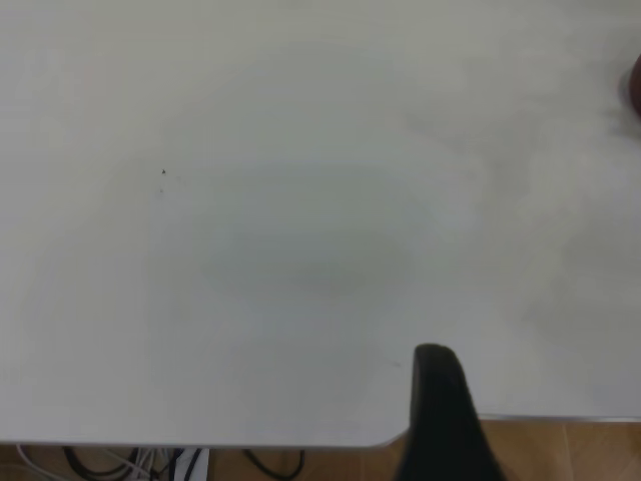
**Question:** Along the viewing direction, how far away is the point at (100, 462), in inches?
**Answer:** 52.0 inches

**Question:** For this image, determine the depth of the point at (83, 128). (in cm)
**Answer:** 57.4 centimeters

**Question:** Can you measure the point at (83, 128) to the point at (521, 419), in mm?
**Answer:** 455 millimeters

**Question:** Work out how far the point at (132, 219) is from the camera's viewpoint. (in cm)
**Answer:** 53.3 centimeters

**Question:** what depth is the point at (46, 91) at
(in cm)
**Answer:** 59.3 centimeters

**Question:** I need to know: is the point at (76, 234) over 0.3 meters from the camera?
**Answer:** yep

